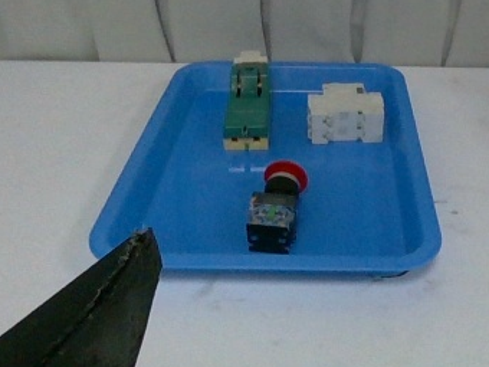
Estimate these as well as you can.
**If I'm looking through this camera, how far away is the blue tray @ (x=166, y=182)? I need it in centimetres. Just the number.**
53.6

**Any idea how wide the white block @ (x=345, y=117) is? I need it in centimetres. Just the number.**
7.7

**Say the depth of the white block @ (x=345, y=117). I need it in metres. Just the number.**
0.591

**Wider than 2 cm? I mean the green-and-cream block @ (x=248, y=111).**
Yes.

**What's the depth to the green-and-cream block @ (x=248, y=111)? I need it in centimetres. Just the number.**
60.0

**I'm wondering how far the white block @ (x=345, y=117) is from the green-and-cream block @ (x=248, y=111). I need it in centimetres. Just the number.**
10.2

